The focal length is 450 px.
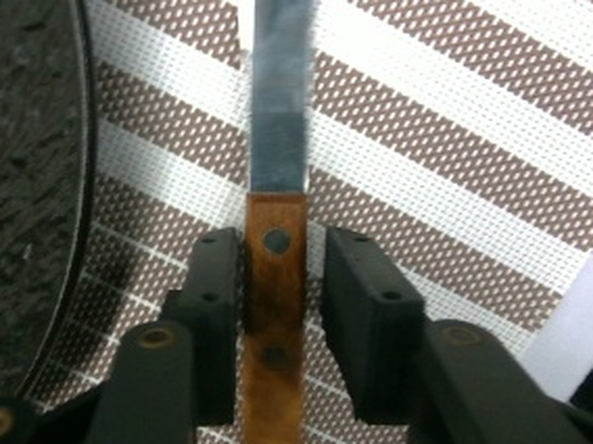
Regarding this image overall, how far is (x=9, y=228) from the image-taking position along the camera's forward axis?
96 millimetres

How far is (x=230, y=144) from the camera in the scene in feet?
0.362

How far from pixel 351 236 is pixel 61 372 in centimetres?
9.0

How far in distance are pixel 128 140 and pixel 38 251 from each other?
1.32 inches

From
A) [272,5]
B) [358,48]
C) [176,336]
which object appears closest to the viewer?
[176,336]

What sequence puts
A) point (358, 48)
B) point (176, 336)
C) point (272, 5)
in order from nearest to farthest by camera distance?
point (176, 336) < point (272, 5) < point (358, 48)

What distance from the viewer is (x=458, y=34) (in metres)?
0.109

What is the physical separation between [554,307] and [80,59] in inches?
5.08

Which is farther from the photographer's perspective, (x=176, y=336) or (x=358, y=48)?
(x=358, y=48)

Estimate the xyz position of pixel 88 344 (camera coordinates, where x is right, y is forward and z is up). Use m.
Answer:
(-0.057, 0.119, -0.034)

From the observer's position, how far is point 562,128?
116mm

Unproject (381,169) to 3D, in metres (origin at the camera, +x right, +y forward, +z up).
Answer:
(0.020, 0.115, 0.013)

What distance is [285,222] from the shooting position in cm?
9.2

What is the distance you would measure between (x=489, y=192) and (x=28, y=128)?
0.109 metres

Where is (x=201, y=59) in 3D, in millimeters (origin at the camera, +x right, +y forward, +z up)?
(-22, 105, 38)

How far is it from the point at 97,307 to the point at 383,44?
98 millimetres

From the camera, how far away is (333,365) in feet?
0.411

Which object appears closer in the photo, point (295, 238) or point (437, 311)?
point (295, 238)

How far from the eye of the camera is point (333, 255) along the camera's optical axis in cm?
9.2

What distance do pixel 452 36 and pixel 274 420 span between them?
0.312ft

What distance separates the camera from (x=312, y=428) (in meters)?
0.129

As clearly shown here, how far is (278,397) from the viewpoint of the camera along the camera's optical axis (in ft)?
0.316

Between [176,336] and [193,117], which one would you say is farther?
[193,117]
